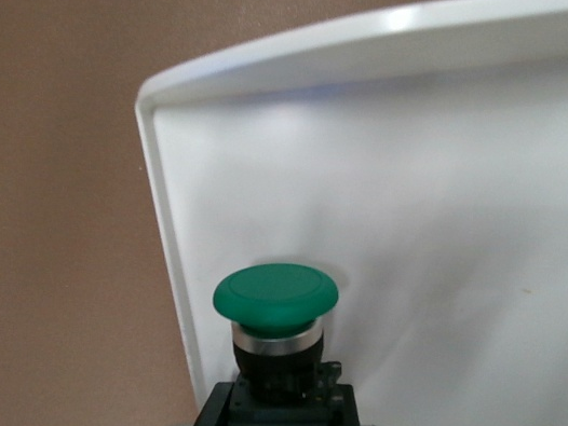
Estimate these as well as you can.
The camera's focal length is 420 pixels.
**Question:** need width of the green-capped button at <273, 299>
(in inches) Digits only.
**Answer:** 1.6

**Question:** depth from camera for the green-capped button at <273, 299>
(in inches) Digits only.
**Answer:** 5.3

